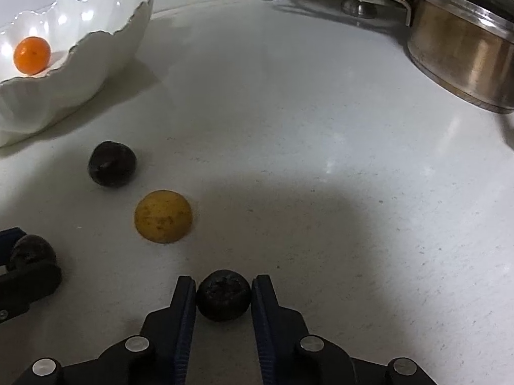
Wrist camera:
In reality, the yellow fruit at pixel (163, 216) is 2.8 centimetres wide.
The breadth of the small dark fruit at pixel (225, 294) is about 2.2 centimetres.
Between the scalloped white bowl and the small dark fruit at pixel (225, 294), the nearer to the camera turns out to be the small dark fruit.
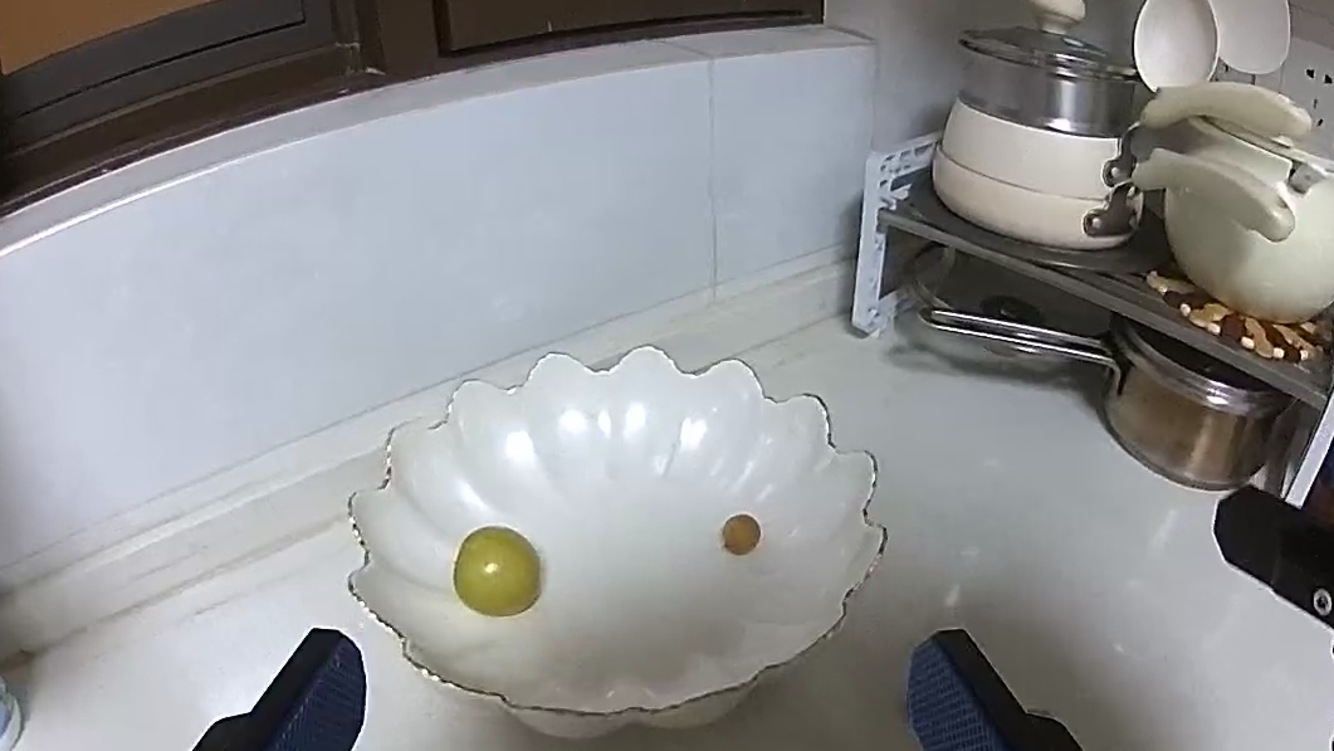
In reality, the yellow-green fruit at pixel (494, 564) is 4.6 centimetres wide.
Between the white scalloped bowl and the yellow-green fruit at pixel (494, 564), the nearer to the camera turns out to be the yellow-green fruit.
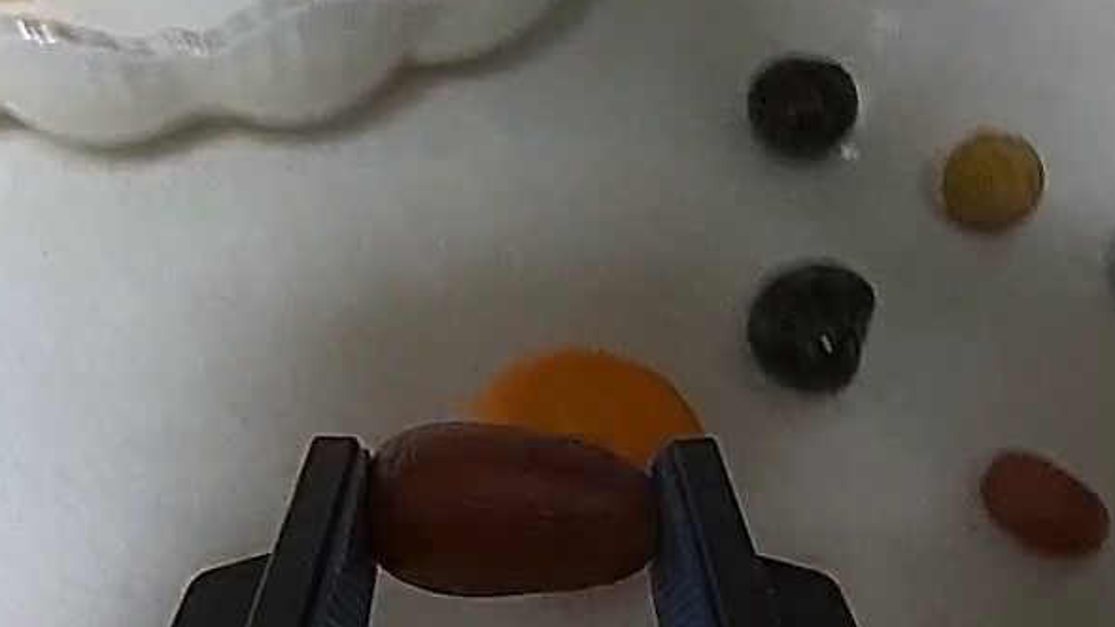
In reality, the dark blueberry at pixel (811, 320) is 2.6 centimetres wide.
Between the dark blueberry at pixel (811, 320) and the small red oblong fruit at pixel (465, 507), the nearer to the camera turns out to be the small red oblong fruit.
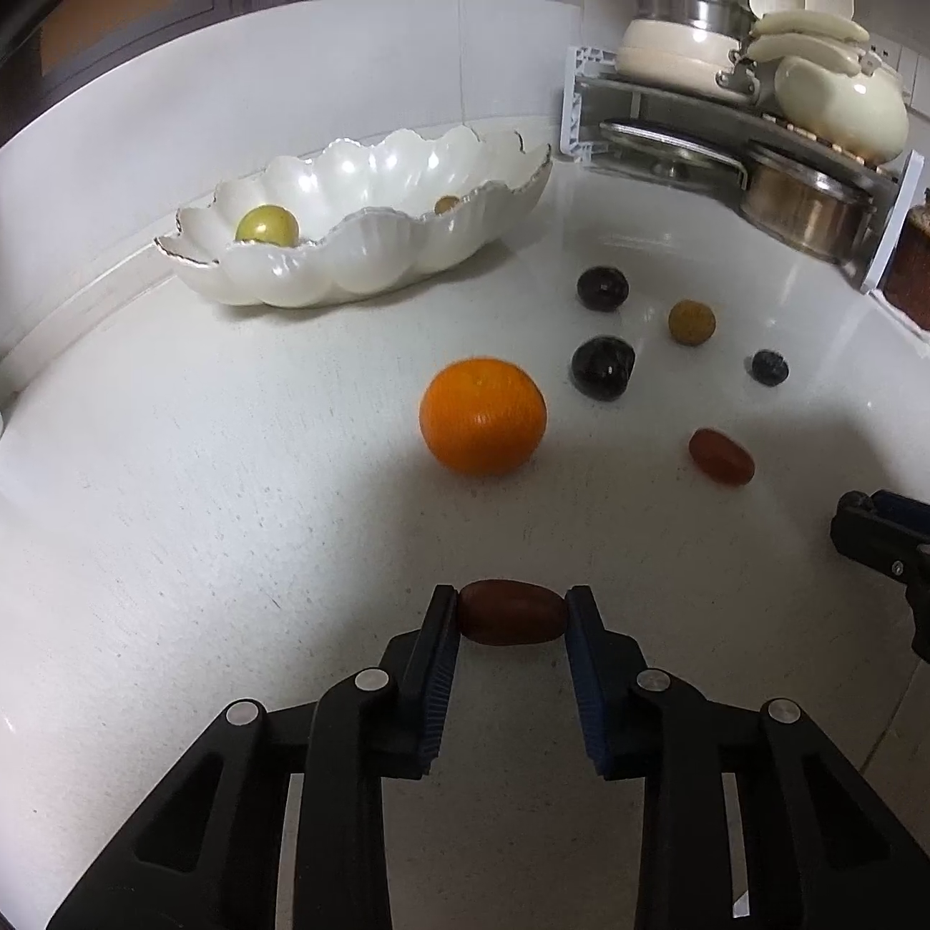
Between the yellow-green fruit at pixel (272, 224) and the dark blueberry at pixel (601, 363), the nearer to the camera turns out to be the dark blueberry.
